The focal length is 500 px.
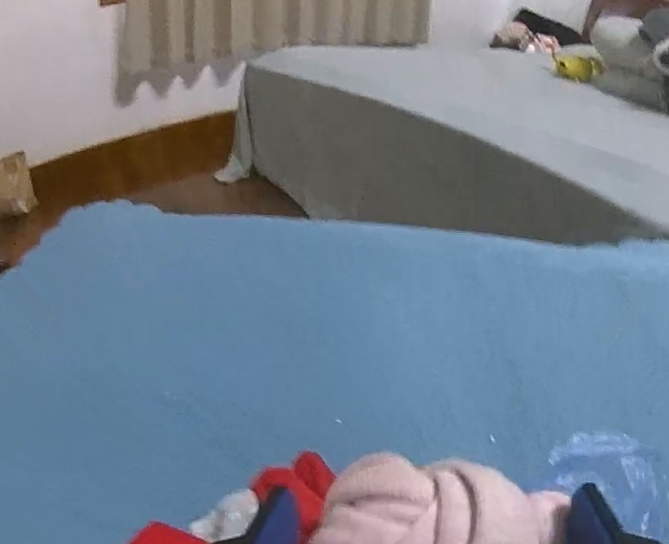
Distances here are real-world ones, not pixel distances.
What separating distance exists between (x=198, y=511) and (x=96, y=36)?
89.92 inches

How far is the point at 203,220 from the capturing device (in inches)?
16.13

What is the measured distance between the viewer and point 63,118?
6.417 ft

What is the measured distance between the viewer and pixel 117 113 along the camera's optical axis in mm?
2084

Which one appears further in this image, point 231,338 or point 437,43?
point 437,43

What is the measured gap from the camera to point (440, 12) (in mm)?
2641

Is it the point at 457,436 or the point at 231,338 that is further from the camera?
the point at 231,338

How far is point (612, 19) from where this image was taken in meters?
1.541

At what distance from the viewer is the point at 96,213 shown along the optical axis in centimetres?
45.3

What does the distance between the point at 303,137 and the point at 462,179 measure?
2.345ft

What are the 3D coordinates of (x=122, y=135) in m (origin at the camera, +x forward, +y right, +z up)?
(2.142, -1.003, 0.665)

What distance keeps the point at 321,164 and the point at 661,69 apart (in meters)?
1.171

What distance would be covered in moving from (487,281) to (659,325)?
12.0 cm

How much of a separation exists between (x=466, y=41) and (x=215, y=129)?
1629mm

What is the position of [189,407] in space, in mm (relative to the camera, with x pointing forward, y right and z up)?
(233, -73, -63)

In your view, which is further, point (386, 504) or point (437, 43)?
point (437, 43)

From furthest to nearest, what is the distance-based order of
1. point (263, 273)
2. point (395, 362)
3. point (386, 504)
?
point (263, 273), point (395, 362), point (386, 504)

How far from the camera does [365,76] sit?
1.306 meters

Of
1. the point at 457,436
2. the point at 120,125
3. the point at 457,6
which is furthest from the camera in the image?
the point at 457,6

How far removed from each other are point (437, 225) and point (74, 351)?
34.23 inches

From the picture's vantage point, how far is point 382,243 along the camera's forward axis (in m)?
0.357

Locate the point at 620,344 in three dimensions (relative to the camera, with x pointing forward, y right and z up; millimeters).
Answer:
(259, 168, -39)

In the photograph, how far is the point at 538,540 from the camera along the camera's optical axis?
0.272 feet
